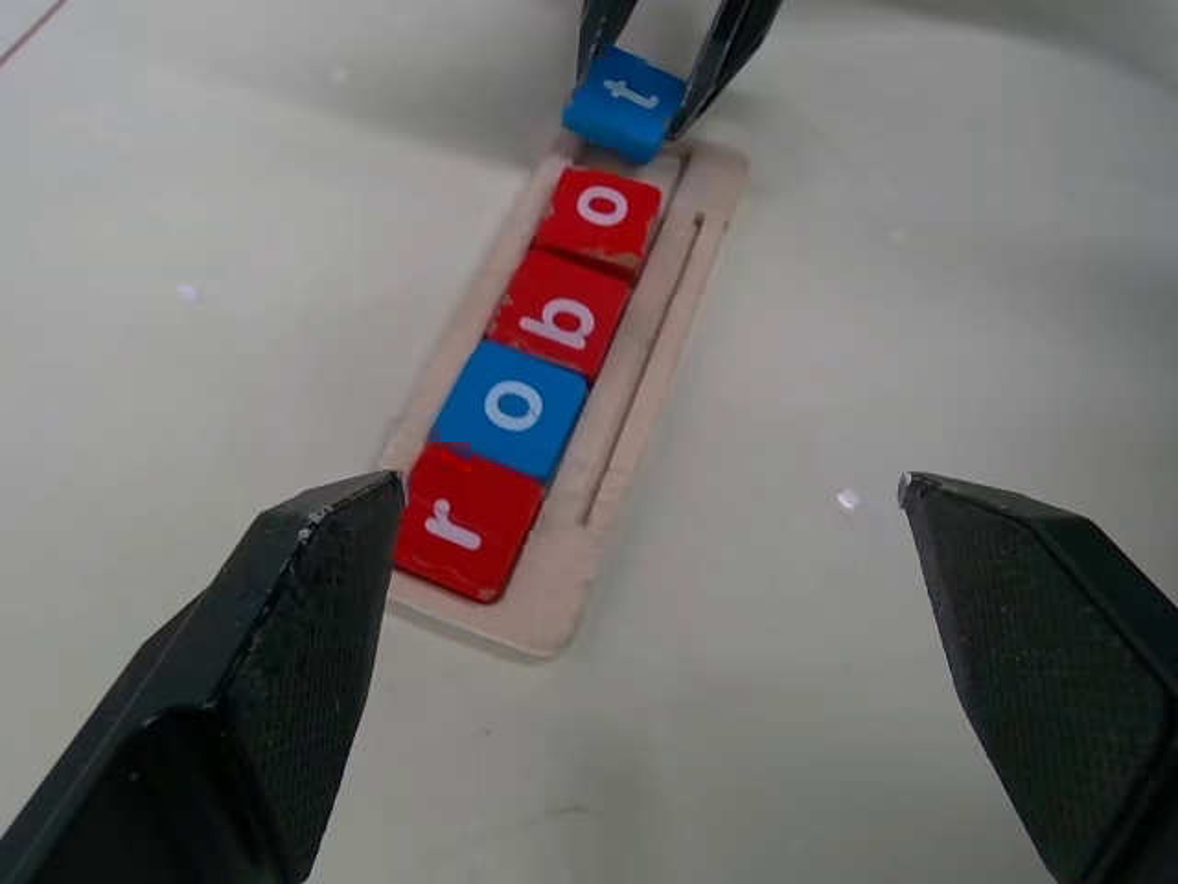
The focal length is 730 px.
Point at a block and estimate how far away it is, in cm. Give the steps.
Location: (512, 404)
Edge pixels: (452, 386), (569, 432)
Size in pixels = sqrt((569 - 452)^2 + (432 - 386)^2) = 126 px
Actual size ≈ 3.1 cm
Depth = focal length * actual size / size in pixels = 730 * 3.1 / 126 = 18.0 cm
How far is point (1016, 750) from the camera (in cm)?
7.5
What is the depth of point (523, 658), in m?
0.166
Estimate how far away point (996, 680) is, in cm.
7.9
